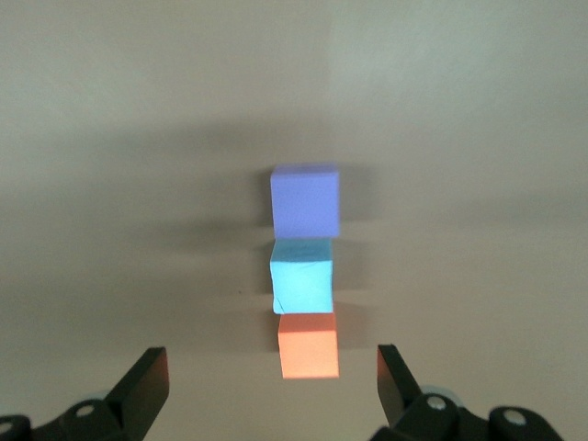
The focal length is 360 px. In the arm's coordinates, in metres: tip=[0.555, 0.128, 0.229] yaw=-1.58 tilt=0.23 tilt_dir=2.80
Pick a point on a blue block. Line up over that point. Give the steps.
Blue block: at (302, 274)
Spot straight below the gripper: (296, 224)
Offset right in the image ≈ 0.005 m
Offset up in the image ≈ -0.053 m
Image right, in the arm's axes = (cos(yaw), sin(yaw)) = (cos(-1.58), sin(-1.58)) = (-0.009, -1.000)
Image up, in the arm's axes = (-sin(yaw), cos(yaw)) = (1.000, -0.009)
Move = offset right × image right + offset up × image up = 0.005 × (-0.009, -1.000) + (-0.053) × (1.000, -0.009) = (-0.053, -0.005) m
Target = tip + move = (0.555, 0.128) + (-0.053, -0.005) = (0.502, 0.123) m
Length of the move = √((-0.053)² + (-0.005)²) = 0.053 m
Lined up to begin with (within 0.02 m)? 0.053 ≥ 0.02, so no
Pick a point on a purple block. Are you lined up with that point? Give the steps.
Purple block: at (305, 201)
Spot straight below the gripper: (296, 224)
Offset right in the image ≈ 0.008 m
Offset up in the image ≈ 0.022 m
Image right, in the arm's axes = (cos(yaw), sin(yaw)) = (cos(-1.58), sin(-1.58)) = (-0.009, -1.000)
Image up, in the arm's axes = (-sin(yaw), cos(yaw)) = (1.000, -0.009)
Move = offset right × image right + offset up × image up = 0.008 × (-0.009, -1.000) + 0.022 × (1.000, -0.009) = (0.022, -0.008) m
Target = tip + move = (0.555, 0.128) + (0.022, -0.008) = (0.577, 0.120) m
Length of the move = √(0.022² + (-0.008)²) = 0.023 m
Lined up (within 0.02 m)? 0.023 ≥ 0.02, so no
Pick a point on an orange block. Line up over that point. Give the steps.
Orange block: at (310, 344)
Spot straight below the gripper: (296, 224)
Offset right in the image ≈ 0.013 m
Offset up in the image ≈ -0.138 m
Image right, in the arm's axes = (cos(yaw), sin(yaw)) = (cos(-1.58), sin(-1.58)) = (-0.009, -1.000)
Image up, in the arm's axes = (-sin(yaw), cos(yaw)) = (1.000, -0.009)
Move = offset right × image right + offset up × image up = 0.013 × (-0.009, -1.000) + (-0.138) × (1.000, -0.009) = (-0.138, -0.012) m
Target = tip + move = (0.555, 0.128) + (-0.138, -0.012) = (0.417, 0.116) m
Length of the move = √((-0.138)² + (-0.012)²) = 0.139 m
Lined up to begin with (within 0.02 m)? 0.139 ≥ 0.02, so no
